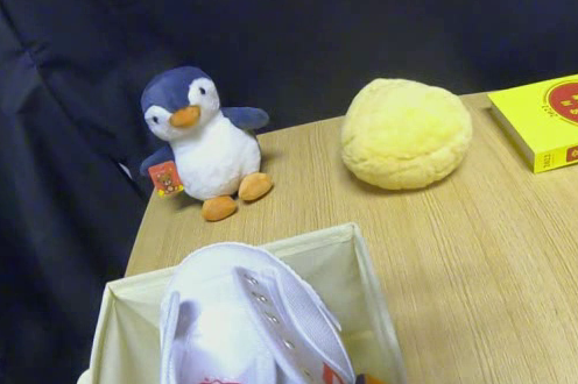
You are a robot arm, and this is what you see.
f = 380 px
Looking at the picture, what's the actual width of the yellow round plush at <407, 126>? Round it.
Around 15 cm across.

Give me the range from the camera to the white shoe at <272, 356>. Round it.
Its depth is about 12 cm.

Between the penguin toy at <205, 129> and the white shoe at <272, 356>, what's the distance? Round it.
That's roughly 40 cm.

